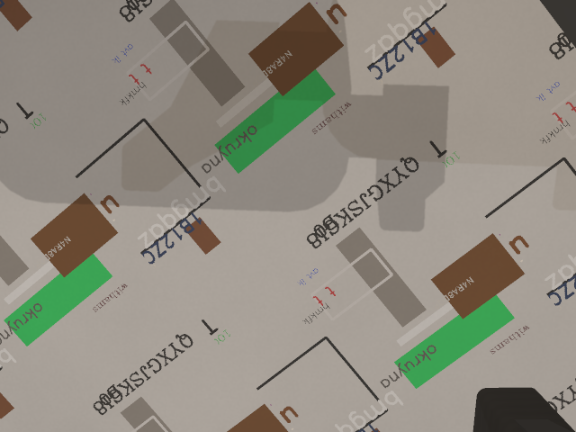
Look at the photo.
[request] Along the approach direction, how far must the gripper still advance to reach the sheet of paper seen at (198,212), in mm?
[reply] Around 59 mm to go.
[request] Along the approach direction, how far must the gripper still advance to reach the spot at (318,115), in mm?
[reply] Around 59 mm to go.
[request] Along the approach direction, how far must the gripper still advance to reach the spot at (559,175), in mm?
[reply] Around 54 mm to go.
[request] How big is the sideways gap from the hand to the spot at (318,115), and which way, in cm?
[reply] Approximately 2.8 cm right.
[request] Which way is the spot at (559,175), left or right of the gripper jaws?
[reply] Right, that's it.
